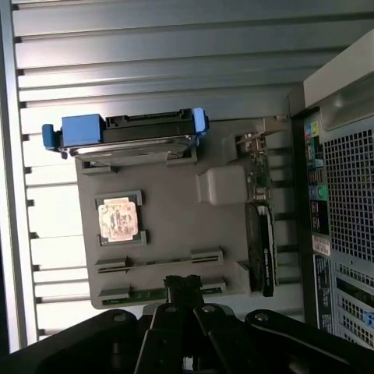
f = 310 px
measured depth of the ram stick seen at column 146, row 294:
14 inches
far object point column 253, row 215 vs point column 209, row 131:
point column 209, row 131
depth of point column 42, row 69:
14 inches
point column 297, row 340 observed depth:
4 inches
3D distance between the ram stick seen at column 146, row 294 and point column 42, row 69:
12 inches
